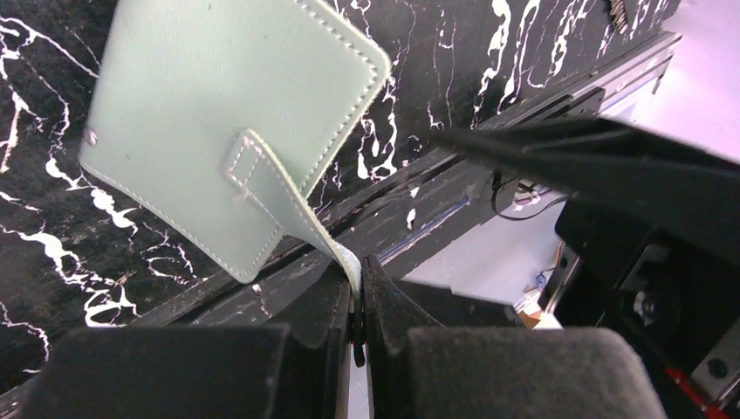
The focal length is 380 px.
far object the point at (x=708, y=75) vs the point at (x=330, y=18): The point at (x=708, y=75)
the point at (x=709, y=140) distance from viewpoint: 58 cm
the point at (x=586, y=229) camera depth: 17 cm
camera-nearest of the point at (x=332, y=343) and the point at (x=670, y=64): The point at (x=332, y=343)
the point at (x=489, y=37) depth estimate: 31 cm
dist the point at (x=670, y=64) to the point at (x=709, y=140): 13 cm
